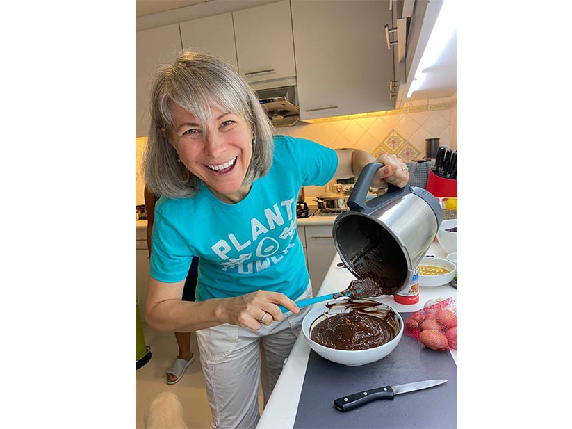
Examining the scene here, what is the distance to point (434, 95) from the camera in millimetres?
2151

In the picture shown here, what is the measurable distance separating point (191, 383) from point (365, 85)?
2119 mm

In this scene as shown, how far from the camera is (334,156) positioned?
1.25 m

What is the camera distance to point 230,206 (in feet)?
3.30

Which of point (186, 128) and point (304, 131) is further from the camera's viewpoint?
point (304, 131)

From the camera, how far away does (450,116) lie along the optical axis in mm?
2449

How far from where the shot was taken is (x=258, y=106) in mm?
1028

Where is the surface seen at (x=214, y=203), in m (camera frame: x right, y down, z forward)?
(-0.19, -0.03, 1.02)

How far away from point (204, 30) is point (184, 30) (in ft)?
0.55

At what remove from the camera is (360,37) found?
2.40 metres

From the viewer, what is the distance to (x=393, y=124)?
2.60m

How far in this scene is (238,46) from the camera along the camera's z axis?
2604 millimetres

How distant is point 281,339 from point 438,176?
1144 millimetres

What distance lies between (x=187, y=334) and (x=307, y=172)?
1.55 meters

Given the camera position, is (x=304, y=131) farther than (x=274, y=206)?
Yes

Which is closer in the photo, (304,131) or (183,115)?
(183,115)

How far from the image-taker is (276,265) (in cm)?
116

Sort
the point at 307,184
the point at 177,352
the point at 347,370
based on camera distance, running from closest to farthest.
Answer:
the point at 347,370 → the point at 307,184 → the point at 177,352

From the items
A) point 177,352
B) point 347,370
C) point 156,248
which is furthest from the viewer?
point 177,352

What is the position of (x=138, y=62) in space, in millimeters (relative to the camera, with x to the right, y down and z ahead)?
(-1134, -1173, 2888)

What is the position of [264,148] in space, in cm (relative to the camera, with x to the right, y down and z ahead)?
(-6, -19, 105)

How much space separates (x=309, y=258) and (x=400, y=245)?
5.73ft

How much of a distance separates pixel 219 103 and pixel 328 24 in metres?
1.90
